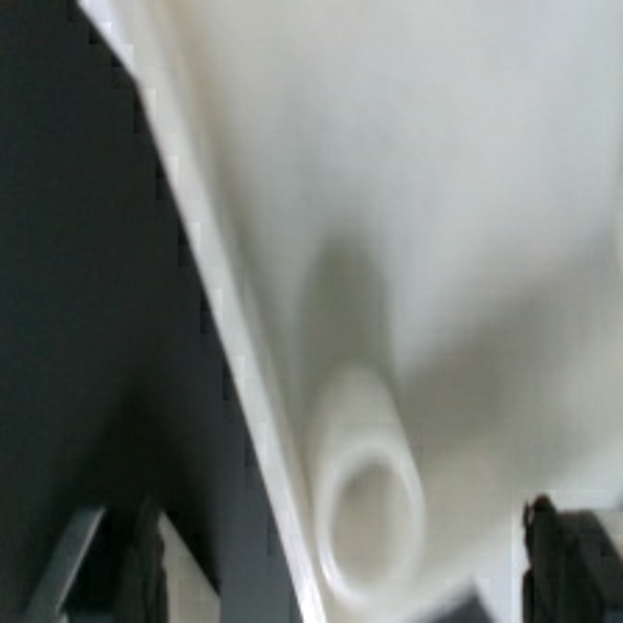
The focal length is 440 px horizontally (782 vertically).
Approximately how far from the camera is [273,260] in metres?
0.14

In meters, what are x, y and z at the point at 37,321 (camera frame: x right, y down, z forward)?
(-0.087, 0.003, 0.138)

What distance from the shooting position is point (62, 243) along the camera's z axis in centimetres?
13.4

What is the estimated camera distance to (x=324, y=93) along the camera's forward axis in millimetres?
129

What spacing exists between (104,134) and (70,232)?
2.0 centimetres

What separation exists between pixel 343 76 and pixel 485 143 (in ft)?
0.15

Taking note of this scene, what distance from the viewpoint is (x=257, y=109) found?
0.422 feet

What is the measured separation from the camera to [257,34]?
0.12 meters

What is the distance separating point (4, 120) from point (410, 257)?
0.12 m

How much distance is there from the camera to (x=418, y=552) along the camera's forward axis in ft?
0.48

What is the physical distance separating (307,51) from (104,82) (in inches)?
2.29

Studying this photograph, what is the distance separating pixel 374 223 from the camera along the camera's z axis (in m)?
0.14

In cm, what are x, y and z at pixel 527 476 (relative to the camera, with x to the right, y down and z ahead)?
(7.0, 3.2, 14.6)

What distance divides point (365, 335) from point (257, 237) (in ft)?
0.13

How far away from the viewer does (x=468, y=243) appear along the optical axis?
145 millimetres

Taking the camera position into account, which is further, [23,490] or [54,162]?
[23,490]

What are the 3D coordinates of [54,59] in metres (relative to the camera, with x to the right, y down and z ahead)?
(-0.073, -0.039, 0.123)

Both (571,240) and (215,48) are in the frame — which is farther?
(571,240)

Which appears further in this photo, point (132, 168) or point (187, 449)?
point (187, 449)

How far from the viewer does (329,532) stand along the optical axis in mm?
134

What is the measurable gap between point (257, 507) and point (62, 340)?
2.84 inches
